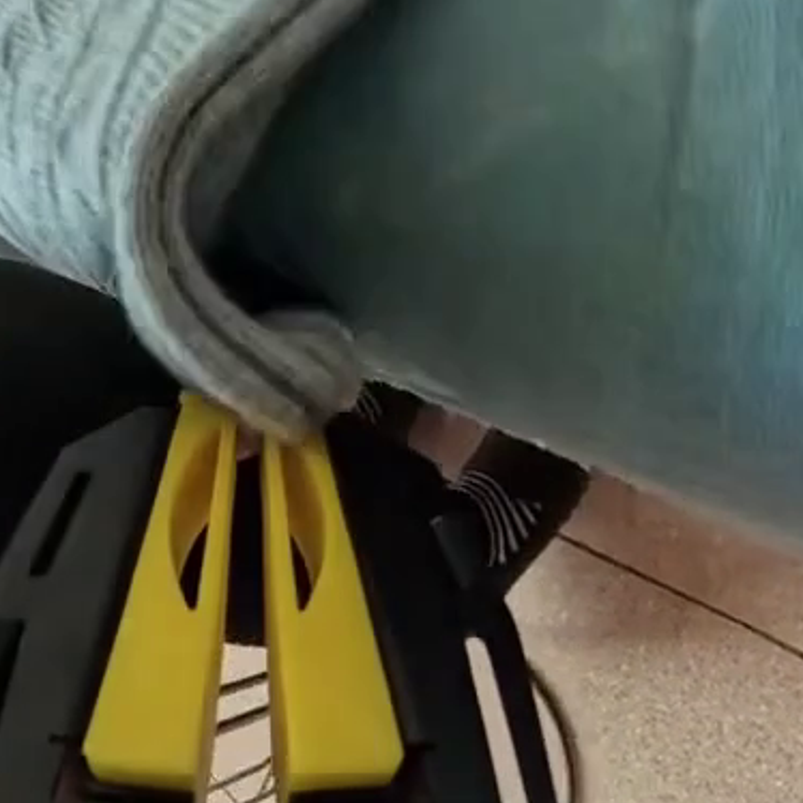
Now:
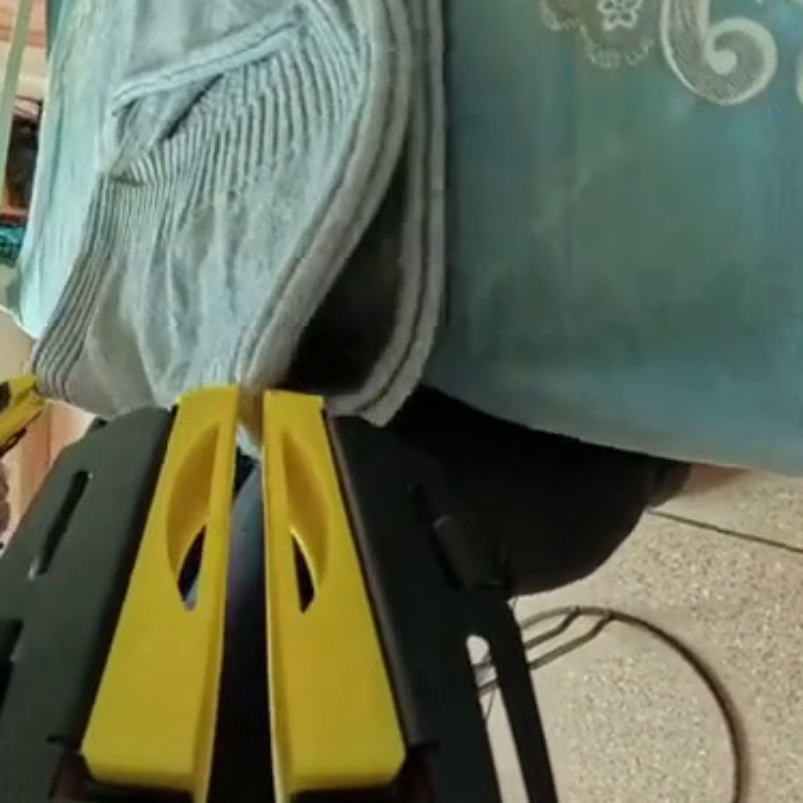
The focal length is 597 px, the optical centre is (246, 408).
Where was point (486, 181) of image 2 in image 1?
out of view
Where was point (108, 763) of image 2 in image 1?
on the gripper
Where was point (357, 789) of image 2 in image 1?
on the gripper
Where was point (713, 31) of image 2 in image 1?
out of view
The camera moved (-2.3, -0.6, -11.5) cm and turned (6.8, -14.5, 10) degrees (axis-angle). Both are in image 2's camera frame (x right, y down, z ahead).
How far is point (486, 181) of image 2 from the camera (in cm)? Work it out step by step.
In image 1: out of view, so can't triangulate
Depth by eye ≈ 21.8 cm
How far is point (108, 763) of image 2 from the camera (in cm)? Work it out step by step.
In image 1: it moves with the camera, so can't triangulate
Depth by eye ≈ 5.8 cm
